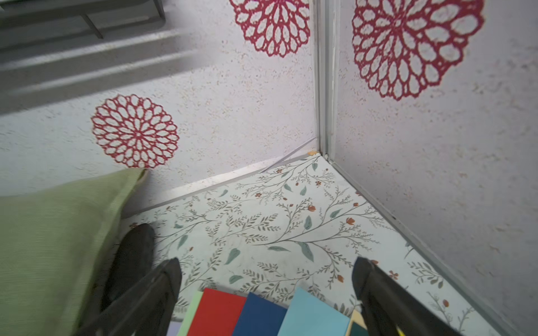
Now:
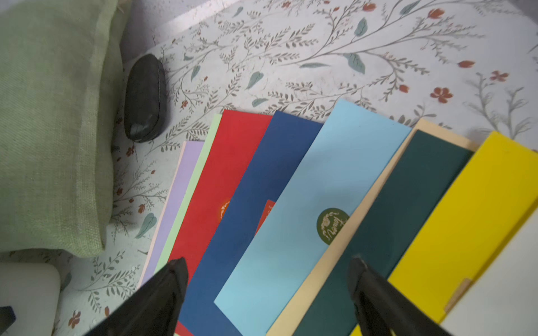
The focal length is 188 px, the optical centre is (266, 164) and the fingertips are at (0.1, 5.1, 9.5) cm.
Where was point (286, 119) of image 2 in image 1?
[258, 302]
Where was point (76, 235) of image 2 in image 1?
out of view
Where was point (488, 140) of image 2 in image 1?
out of view
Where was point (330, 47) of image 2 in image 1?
[289, 235]
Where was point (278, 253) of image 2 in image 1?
out of view
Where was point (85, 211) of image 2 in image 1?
out of view
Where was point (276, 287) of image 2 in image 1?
out of view
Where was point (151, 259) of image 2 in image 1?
out of view
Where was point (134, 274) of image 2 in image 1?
out of view
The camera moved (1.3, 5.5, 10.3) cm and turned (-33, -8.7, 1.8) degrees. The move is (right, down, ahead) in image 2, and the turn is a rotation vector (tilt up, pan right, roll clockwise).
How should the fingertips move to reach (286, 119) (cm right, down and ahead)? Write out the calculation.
Match in image 1: (258, 302)
Lens distortion: small, but non-square pixels can throw off triangulation
Depth by eye ~ 21.8 cm
Right of the camera ~ 2.3 cm
Down from the camera ~ -4.9 cm
Offset = (right, down, depth) - fingertips = (2.3, -4.9, 21.8) - (0.1, 5.1, 9.5) = (2.2, -10.0, 12.3) cm
Is that point where the fingertips would close? no
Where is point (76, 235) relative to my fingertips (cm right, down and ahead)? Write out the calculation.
Match in image 1: out of view, so can't triangulate
Depth by eye ~ 18.3 cm
Right of the camera ~ -18.5 cm
Down from the camera ~ 6.5 cm
Offset = (right, down, depth) - fingertips = (-18.5, 6.5, 18.3) - (0.1, 5.1, 9.5) = (-18.6, 1.4, 8.8) cm
Is that point where the fingertips would close? no
